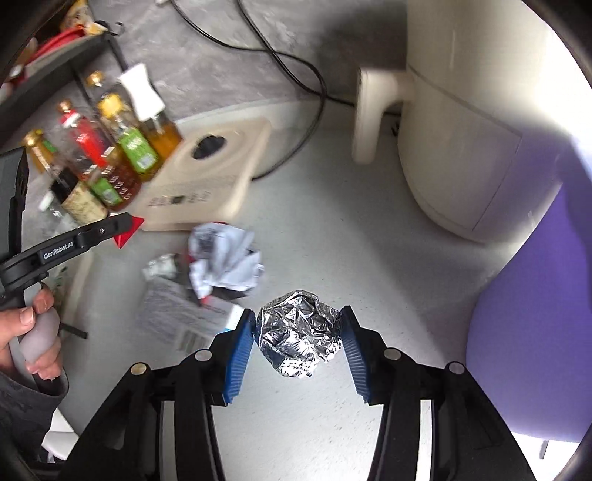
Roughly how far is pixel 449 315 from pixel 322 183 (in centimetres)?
19.7

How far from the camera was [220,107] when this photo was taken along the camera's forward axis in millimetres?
328

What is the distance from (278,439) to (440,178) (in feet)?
0.835

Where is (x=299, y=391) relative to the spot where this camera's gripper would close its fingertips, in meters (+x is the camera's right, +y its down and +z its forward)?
(0.001, 0.070, 0.023)

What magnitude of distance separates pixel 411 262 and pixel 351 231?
0.218 ft

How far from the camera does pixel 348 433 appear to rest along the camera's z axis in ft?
0.421

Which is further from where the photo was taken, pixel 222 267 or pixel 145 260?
pixel 145 260

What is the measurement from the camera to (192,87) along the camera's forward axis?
28.9 cm

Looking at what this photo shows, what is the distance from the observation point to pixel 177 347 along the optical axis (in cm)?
16.2

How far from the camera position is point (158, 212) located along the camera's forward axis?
247 mm

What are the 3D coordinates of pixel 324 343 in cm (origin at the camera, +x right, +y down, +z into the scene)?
(1.4, 4.5, 10.7)

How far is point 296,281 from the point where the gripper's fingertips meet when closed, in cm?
7.2

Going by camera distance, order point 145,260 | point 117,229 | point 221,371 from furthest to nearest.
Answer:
point 145,260 > point 117,229 > point 221,371

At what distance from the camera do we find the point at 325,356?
0.107m

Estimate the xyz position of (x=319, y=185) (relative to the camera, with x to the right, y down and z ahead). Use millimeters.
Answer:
(27, -79, 257)

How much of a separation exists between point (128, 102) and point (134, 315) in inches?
13.34

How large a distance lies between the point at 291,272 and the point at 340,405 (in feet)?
0.400

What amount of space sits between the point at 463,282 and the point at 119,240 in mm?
329

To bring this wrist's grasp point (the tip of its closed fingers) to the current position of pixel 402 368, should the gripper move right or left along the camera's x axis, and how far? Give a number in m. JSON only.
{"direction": "right", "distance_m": 0.035}

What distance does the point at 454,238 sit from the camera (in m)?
0.194

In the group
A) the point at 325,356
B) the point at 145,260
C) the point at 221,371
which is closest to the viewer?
the point at 221,371

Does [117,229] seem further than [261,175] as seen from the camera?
No

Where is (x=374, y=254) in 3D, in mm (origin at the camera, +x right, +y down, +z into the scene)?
(72, 1, 202)

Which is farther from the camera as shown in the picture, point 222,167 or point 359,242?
point 222,167

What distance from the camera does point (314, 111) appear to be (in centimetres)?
30.9

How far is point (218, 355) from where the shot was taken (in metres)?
0.077

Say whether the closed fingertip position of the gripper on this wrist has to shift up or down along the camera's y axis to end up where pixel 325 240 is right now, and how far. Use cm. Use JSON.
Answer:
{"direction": "up", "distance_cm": 4.9}
